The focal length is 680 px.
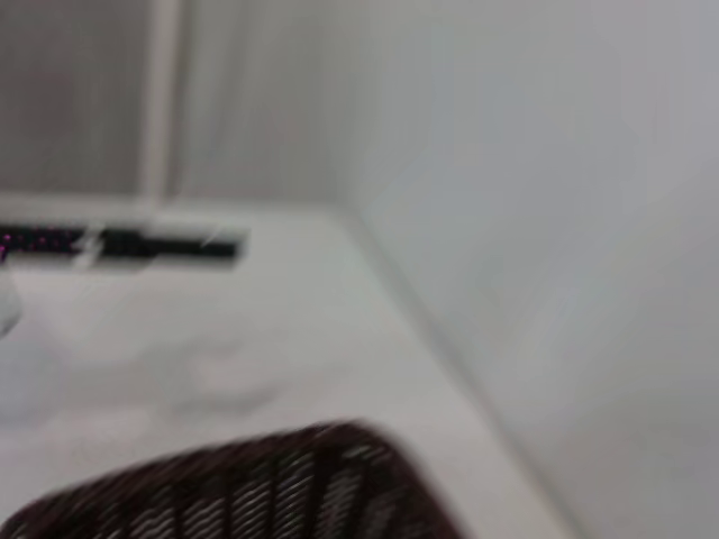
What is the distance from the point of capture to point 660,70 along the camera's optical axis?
43.1 centimetres

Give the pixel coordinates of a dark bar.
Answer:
(147, 243)

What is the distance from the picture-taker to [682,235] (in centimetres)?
42.3

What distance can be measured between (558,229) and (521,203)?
47 millimetres

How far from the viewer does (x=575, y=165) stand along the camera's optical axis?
49.7 centimetres

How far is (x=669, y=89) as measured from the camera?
1.399 ft

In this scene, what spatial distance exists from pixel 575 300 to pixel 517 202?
0.100 metres

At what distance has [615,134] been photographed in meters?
0.464

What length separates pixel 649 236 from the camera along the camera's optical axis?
443 mm

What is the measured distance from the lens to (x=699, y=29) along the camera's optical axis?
40.9 centimetres

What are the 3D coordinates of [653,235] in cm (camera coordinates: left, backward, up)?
(-18.4, -44.1, 2.3)

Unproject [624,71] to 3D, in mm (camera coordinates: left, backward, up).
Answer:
(-170, -455, 133)

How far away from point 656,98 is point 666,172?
48 millimetres

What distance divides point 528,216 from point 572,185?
5.3cm

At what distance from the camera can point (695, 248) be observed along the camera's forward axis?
41.7cm
